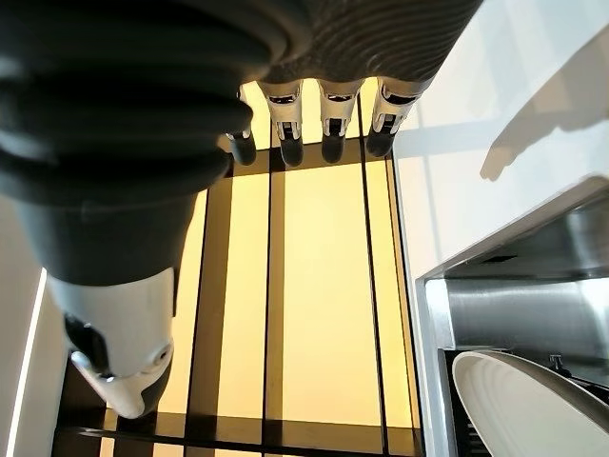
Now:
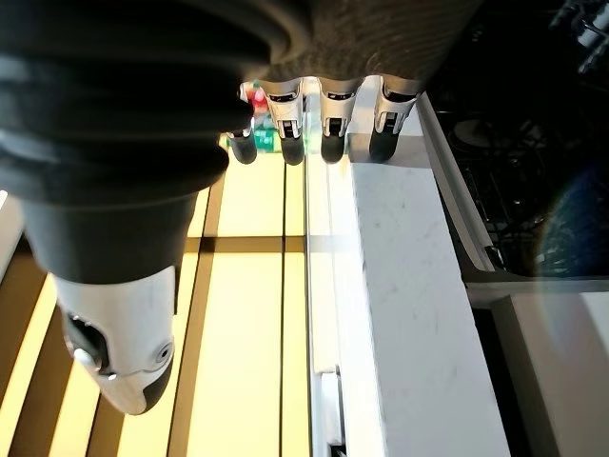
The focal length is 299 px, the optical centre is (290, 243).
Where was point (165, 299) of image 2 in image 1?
on the gripper
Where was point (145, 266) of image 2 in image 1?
on the gripper
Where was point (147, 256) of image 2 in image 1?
on the gripper
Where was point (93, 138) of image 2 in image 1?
on the gripper
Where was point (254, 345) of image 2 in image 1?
[337, 266]
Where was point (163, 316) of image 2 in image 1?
on the gripper
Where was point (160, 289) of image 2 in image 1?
on the gripper
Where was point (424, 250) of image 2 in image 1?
out of view
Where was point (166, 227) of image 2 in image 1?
on the gripper
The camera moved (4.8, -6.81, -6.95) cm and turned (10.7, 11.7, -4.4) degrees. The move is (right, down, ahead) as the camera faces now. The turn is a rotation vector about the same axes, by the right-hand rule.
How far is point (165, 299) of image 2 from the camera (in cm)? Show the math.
Match in image 1: it moves with the camera, so can't triangulate
Depth ≈ 8.0 cm
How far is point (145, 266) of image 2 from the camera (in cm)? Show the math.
Match in image 1: it moves with the camera, so can't triangulate
Depth ≈ 7.0 cm
